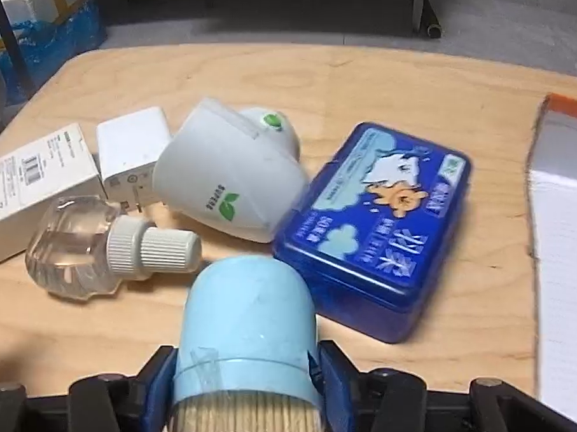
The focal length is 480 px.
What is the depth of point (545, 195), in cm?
20.6
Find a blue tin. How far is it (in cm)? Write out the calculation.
Pixel: (369, 232)
Edge pixels: (304, 197), (445, 257)
Apparent size = √((445 - 304)² + (257 - 197)²) = 153 px
True size ≈ 5.8 cm
Depth = focal length · true size / apparent size = 480 · 5.8 / 153 = 18.2 cm
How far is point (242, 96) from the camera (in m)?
0.289
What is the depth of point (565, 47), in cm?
103.3
